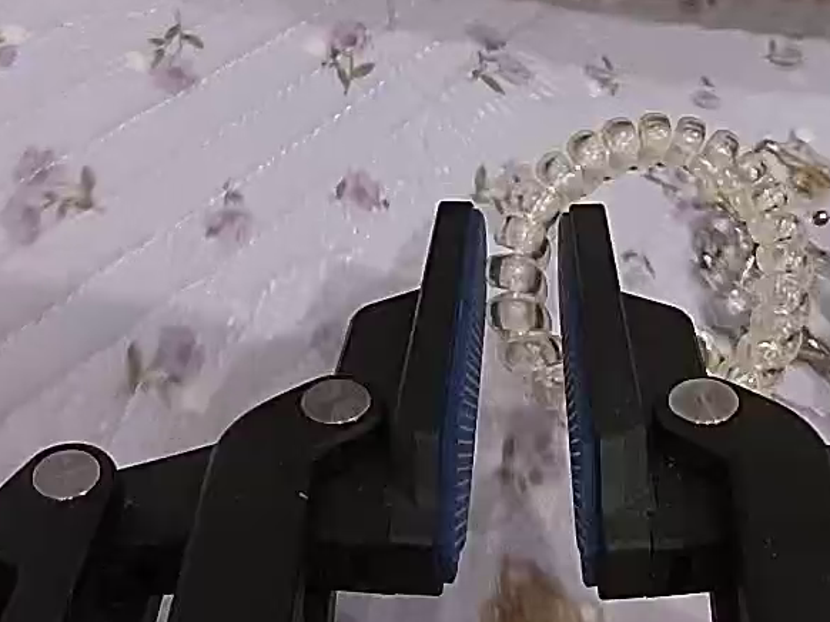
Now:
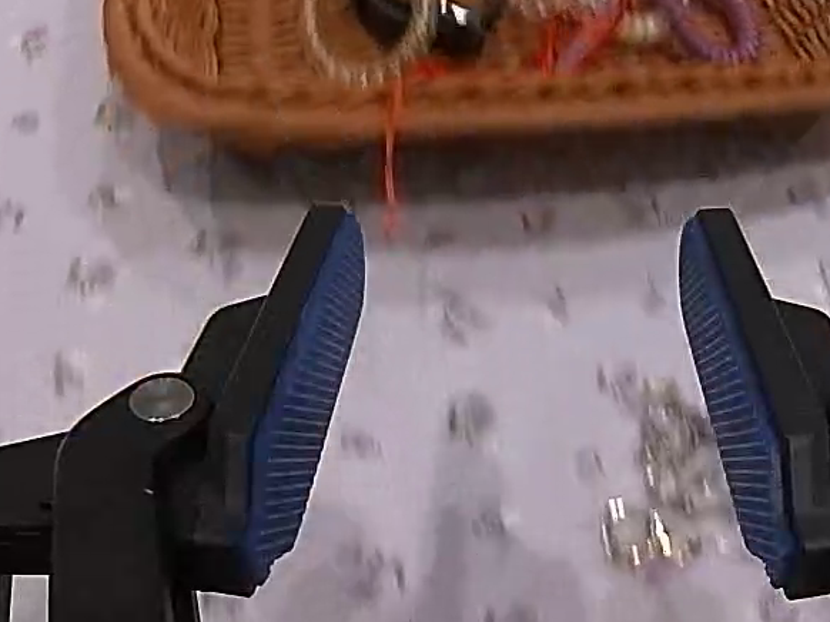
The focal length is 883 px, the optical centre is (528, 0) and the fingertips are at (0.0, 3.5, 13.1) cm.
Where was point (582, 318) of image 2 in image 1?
[630, 96]
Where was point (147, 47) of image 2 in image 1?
out of view
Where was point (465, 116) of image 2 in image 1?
out of view
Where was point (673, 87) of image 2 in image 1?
out of view
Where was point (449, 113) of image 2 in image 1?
out of view
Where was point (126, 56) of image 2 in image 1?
out of view
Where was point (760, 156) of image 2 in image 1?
out of view
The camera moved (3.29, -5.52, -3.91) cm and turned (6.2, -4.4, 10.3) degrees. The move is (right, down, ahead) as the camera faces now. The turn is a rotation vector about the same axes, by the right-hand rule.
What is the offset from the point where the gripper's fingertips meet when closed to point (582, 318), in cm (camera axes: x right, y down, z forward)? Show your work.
In image 1: (630, 96)
Lens distortion: too large to triangulate
Depth: about 25.6 cm
Right of the camera: about 1.6 cm
Down from the camera: about 9.7 cm
From the fingertips = (right, down, depth) - fingertips = (1.6, 9.7, 25.6) - (0.0, 3.5, 13.1) = (1.6, 6.2, 12.5) cm
If I closed now, would that point be between the fingertips? no
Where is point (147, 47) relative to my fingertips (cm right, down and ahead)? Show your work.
In image 1: out of view, so can't triangulate
Depth: about 21.5 cm
Right of the camera: about -9.9 cm
Down from the camera: about 1.2 cm
From the fingertips = (right, down, depth) - fingertips = (-9.9, 1.2, 21.5) - (0.0, 3.5, 13.1) = (-9.9, -2.3, 8.4) cm
If I closed now, would that point be between the fingertips? no
